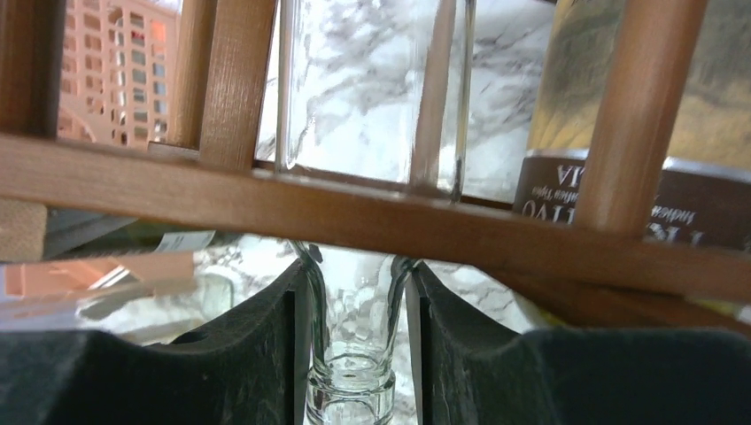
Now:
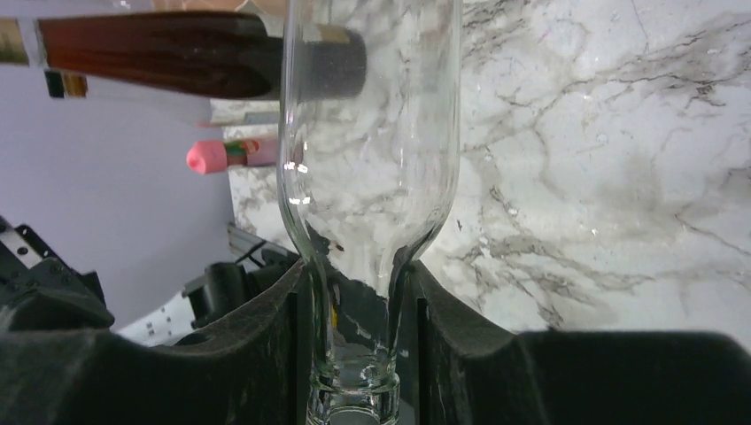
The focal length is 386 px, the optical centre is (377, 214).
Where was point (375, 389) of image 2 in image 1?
moved
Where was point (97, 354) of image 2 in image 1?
on the gripper
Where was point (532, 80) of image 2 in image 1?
out of view
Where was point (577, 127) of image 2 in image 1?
out of view
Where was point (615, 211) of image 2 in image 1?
out of view
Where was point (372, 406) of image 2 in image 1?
moved
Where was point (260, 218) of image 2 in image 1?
out of view
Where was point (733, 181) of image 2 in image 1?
out of view
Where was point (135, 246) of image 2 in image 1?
out of view
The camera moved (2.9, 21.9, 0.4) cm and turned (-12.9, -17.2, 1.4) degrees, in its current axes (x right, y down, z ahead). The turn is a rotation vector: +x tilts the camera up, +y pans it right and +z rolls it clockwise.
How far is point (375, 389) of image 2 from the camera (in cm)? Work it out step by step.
Same point in image 1: it moved, so can't triangulate
Depth ≈ 12.2 cm
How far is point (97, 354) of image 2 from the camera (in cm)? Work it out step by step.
Same point in image 1: it moves with the camera, so can't triangulate
Depth ≈ 3.4 cm
